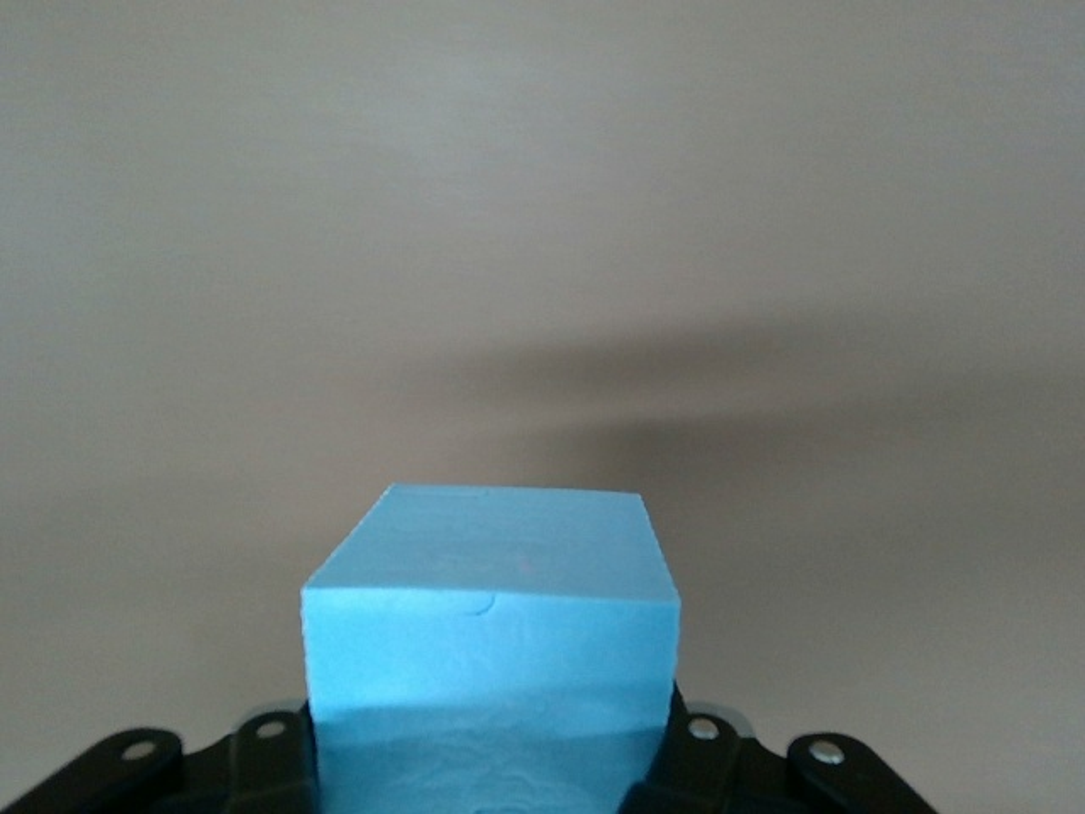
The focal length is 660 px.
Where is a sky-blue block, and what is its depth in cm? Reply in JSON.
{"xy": [492, 626], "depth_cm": 10.7}
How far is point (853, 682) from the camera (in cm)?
42.1
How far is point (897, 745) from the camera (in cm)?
43.7
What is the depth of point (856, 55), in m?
0.31
